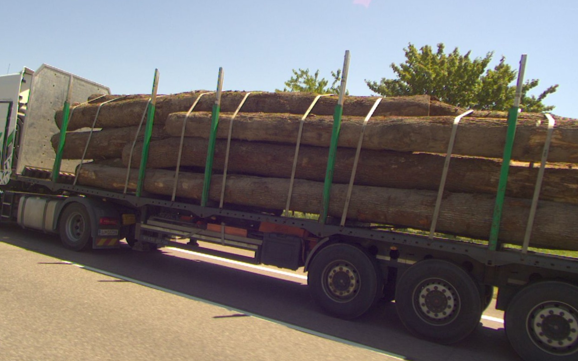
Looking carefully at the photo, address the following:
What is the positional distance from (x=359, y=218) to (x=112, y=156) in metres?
5.44

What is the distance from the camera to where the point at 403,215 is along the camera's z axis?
6318 millimetres

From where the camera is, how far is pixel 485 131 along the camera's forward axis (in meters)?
5.94

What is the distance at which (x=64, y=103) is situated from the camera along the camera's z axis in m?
10.0

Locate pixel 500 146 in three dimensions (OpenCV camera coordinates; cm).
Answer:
(261, -40, 589)

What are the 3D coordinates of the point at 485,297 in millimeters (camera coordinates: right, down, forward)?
(2409, 1391, 5763)

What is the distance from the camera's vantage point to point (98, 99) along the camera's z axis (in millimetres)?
10916

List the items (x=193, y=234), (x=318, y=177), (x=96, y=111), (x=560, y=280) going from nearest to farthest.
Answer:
1. (x=560, y=280)
2. (x=318, y=177)
3. (x=193, y=234)
4. (x=96, y=111)

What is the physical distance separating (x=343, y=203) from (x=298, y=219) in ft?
3.16

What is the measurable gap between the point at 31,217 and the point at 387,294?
8223 millimetres

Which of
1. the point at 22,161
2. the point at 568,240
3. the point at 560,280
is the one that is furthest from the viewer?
the point at 22,161

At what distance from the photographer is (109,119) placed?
9594 mm

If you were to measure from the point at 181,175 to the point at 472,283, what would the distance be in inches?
196

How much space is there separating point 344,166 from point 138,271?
404cm

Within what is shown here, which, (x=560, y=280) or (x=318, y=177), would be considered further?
(x=318, y=177)

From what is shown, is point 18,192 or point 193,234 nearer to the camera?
point 193,234

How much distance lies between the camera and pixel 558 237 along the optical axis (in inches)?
215

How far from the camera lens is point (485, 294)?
580 centimetres

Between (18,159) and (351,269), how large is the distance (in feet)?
26.8

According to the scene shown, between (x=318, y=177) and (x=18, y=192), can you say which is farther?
(x=18, y=192)

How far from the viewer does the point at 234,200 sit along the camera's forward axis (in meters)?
7.58

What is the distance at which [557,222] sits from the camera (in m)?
5.43

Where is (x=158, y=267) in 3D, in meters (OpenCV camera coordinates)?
(-2.50, 1.60, 8.55)
